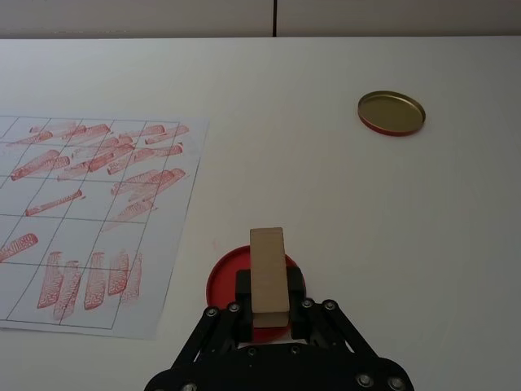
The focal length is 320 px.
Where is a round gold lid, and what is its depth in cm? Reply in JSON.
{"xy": [391, 112], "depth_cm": 32.3}
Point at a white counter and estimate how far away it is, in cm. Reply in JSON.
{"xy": [342, 212], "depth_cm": 25.8}
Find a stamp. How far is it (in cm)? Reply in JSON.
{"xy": [268, 281], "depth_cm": 16.0}
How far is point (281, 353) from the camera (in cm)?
11.2
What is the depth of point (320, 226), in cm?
25.0
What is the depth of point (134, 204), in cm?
25.8
